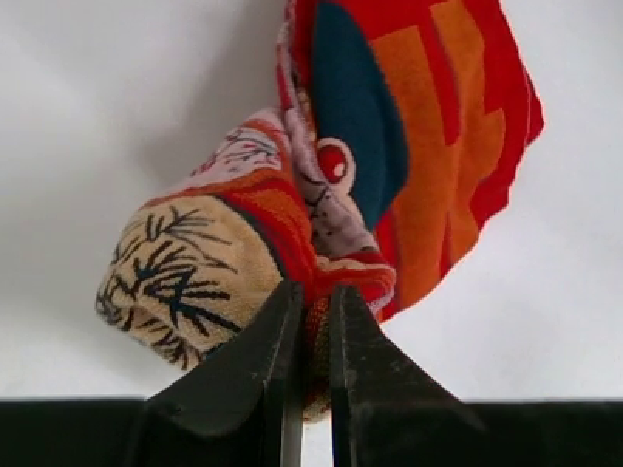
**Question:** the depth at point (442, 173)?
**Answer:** 365 millimeters

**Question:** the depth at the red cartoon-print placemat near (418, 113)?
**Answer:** 352 millimeters

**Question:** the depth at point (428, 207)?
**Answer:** 368 millimeters

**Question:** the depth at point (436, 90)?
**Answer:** 353 millimeters

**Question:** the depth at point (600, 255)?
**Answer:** 523 millimeters

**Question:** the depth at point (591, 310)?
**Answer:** 523 millimeters

